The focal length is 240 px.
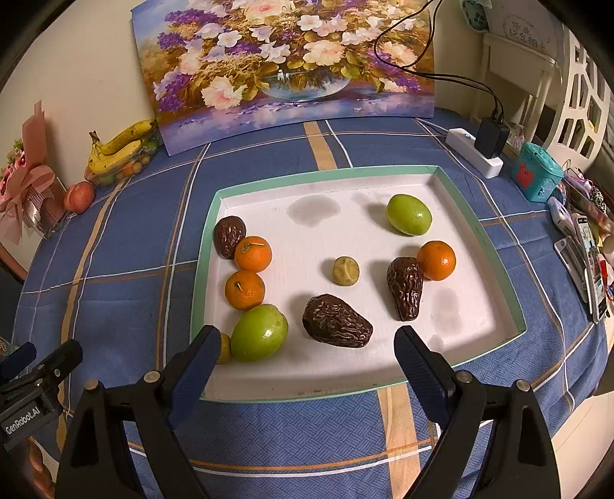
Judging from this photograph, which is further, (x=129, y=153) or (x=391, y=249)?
(x=129, y=153)

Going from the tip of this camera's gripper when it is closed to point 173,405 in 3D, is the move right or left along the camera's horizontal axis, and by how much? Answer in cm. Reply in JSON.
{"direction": "left", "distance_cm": 4.5}

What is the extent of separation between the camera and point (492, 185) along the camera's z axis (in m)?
0.273

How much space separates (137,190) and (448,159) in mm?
560

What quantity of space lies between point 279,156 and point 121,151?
0.370 metres

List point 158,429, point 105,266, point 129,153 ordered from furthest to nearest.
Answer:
point 129,153 → point 105,266 → point 158,429

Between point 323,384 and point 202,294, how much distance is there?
13.2 centimetres

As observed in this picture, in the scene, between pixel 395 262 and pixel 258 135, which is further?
pixel 258 135

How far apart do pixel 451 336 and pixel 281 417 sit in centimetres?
16.2

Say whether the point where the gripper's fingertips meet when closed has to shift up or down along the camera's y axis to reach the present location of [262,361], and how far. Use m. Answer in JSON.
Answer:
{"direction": "down", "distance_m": 0.045}

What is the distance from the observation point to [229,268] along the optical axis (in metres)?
0.235

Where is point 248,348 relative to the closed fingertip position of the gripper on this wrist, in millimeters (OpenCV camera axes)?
(-44, 27, 34)

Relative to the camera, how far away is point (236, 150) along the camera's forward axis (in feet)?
1.194

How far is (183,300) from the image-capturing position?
0.222 m

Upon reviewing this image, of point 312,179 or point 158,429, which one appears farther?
point 312,179

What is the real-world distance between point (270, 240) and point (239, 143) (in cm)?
24.8

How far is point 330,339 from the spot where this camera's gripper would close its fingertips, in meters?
0.047

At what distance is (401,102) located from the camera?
374 millimetres

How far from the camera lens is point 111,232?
0.983 ft

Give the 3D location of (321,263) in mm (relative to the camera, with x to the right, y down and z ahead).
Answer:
(15, 0, 227)

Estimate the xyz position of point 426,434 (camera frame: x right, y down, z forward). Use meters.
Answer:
(0.098, 0.138, 0.135)

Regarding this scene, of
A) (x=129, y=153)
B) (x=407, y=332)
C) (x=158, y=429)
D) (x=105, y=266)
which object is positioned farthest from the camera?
(x=129, y=153)

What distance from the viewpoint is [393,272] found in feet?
0.616

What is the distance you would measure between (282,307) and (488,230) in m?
0.267

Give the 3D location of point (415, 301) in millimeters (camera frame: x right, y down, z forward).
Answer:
(90, 31, 177)

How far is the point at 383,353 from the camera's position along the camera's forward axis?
177mm

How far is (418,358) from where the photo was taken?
80 millimetres
